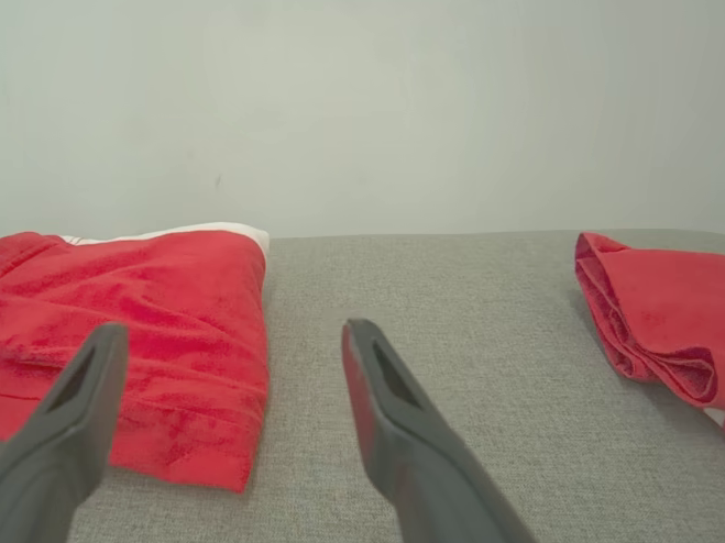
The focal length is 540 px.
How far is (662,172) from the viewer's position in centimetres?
66.5

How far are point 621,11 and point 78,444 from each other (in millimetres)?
663

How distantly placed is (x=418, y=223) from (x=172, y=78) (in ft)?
1.10

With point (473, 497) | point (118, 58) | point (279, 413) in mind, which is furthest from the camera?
point (118, 58)

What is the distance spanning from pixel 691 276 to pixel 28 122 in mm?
693

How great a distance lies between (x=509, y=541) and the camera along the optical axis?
0.219ft

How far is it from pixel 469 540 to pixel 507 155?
0.63 metres

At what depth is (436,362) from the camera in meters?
0.30

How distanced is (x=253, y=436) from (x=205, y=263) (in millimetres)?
111

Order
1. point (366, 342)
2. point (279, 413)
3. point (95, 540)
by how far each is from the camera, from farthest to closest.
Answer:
1. point (279, 413)
2. point (95, 540)
3. point (366, 342)

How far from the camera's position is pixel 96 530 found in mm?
198

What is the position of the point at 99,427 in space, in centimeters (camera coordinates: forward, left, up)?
(8.1, 4.3, -2.6)

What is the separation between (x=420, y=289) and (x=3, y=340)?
0.838ft

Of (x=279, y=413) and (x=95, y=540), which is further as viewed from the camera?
(x=279, y=413)

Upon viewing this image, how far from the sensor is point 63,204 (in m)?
0.67

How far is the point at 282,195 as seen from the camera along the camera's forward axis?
66.9 centimetres

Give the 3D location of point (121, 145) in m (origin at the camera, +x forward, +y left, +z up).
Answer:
(0.641, 0.299, 0.159)

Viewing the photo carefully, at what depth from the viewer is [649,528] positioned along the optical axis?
221mm

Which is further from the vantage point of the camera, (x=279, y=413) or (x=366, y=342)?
(x=279, y=413)

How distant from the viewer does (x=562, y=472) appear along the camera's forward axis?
241 mm

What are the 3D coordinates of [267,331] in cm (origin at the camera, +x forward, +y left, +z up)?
(32.4, 5.8, -3.6)

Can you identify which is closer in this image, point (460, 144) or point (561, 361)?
point (561, 361)

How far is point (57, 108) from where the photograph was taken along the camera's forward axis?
621 mm
